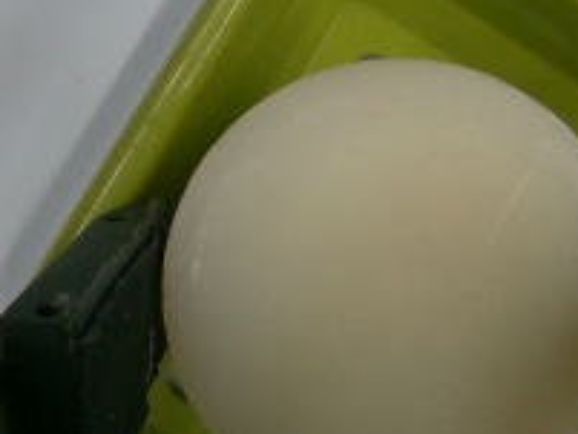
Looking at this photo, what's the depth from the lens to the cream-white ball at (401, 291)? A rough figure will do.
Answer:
74 mm
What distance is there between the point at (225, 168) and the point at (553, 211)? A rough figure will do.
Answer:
40 mm
